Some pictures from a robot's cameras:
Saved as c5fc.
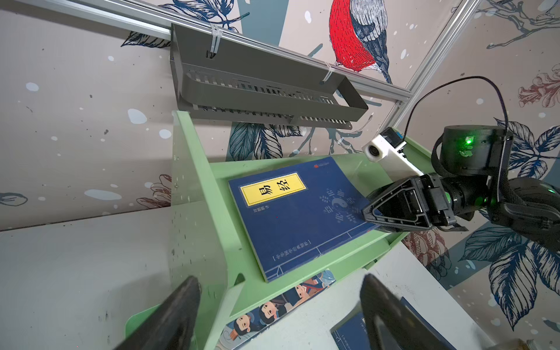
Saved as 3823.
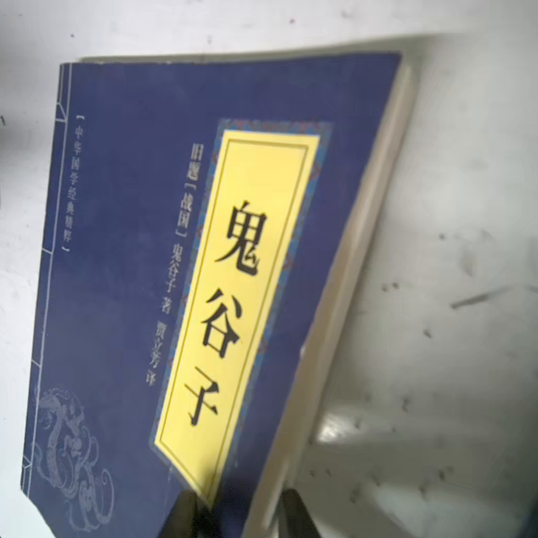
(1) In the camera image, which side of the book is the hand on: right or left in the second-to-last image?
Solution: left
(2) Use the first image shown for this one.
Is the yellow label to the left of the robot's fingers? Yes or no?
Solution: yes
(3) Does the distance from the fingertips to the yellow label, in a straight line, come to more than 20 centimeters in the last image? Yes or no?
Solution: no
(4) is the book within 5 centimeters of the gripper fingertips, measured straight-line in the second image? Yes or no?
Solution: no
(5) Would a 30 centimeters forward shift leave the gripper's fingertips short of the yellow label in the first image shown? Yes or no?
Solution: no
